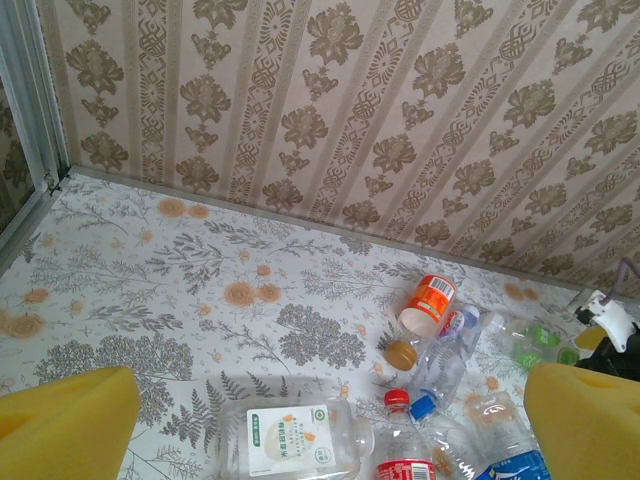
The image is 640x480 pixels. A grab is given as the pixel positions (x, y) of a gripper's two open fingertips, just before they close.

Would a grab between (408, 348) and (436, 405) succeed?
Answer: No

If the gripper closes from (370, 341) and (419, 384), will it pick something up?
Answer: Yes

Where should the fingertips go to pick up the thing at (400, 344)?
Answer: [[371, 347], [421, 371]]

